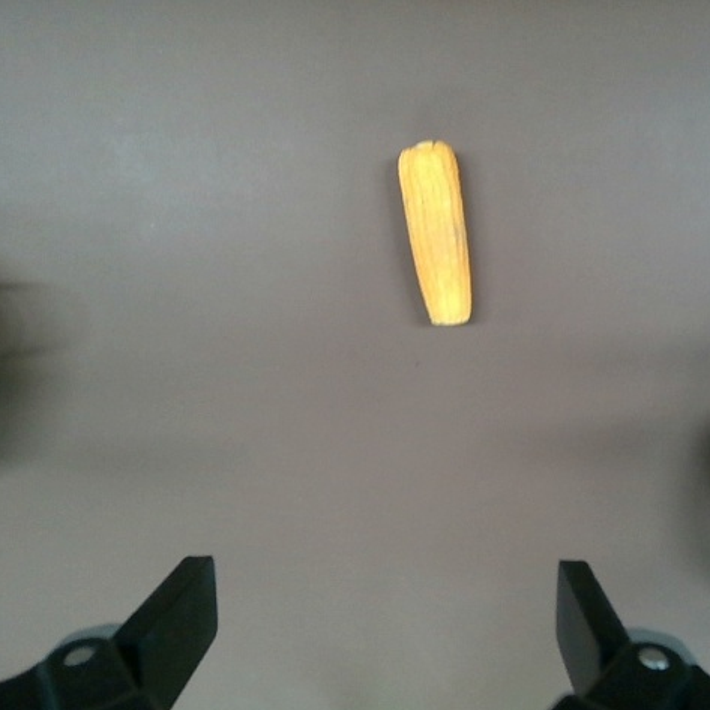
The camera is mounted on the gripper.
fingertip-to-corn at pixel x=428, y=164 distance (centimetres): 38.0
